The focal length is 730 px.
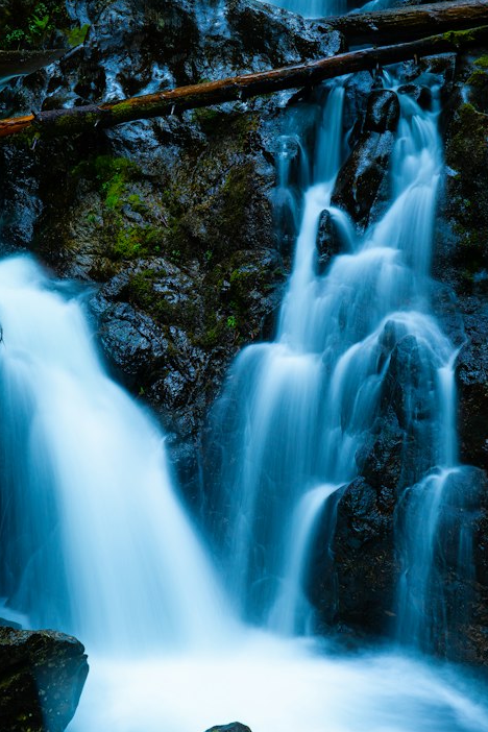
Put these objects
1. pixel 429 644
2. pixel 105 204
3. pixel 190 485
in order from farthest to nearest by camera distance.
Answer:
pixel 105 204 > pixel 190 485 > pixel 429 644

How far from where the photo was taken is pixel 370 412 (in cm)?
595

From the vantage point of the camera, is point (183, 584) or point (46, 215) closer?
point (183, 584)

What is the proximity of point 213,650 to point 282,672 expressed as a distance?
1.94ft

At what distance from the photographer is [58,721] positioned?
422 centimetres

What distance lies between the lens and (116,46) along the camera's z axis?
8.09 metres

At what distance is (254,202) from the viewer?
726 centimetres

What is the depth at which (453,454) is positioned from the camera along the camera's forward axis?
5597 mm

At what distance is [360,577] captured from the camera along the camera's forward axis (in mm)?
5573

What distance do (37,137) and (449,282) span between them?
4.10 meters

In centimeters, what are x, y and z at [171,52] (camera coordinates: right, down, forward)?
(-82, -354, 801)

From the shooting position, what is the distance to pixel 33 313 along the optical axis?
6959 mm

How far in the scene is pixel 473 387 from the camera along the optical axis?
5.64m

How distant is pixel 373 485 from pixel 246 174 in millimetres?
3421

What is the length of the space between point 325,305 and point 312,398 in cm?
91

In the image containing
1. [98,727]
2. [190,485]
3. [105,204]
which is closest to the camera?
[98,727]

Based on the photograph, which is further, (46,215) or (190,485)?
(46,215)

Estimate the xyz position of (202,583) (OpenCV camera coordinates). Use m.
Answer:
(-0.36, 1.72, 6.02)

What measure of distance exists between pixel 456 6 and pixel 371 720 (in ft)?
20.9

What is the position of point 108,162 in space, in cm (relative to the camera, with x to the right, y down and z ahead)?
(-149, -224, 779)

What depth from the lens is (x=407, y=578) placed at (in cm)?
546

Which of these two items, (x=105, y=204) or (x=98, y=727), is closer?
(x=98, y=727)

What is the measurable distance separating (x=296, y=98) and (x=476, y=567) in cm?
482
